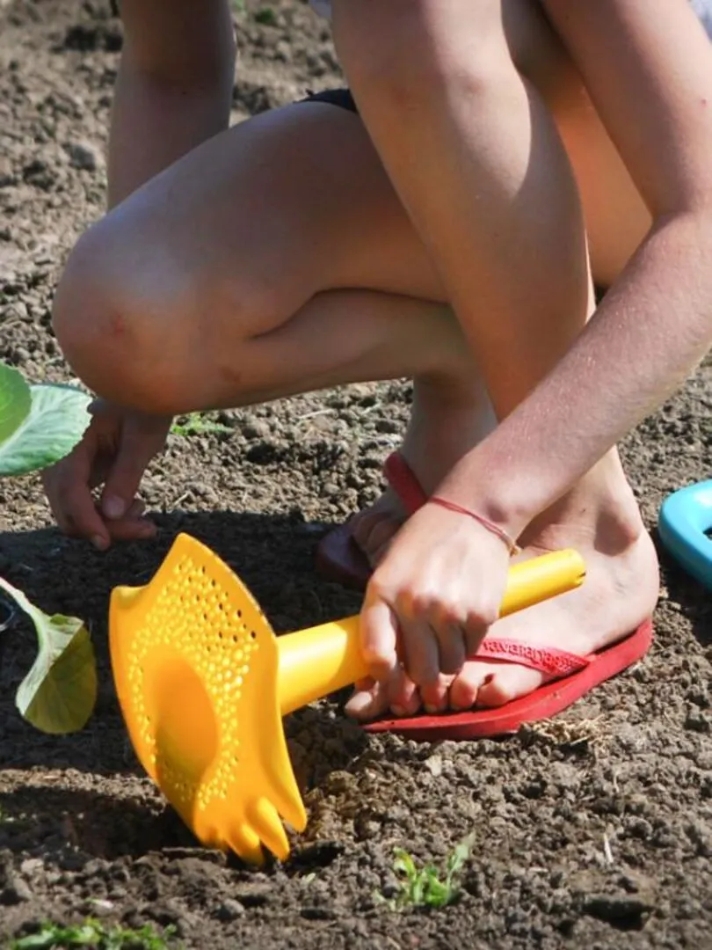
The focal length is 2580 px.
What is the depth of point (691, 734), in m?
1.62
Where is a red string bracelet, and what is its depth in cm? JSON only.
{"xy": [479, 522], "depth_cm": 143.6}
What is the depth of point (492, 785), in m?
1.54
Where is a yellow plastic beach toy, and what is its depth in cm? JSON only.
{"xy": [238, 690], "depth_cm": 141.4}
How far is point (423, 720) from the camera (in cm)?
158.8
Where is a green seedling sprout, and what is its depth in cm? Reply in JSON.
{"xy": [429, 879], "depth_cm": 142.8}
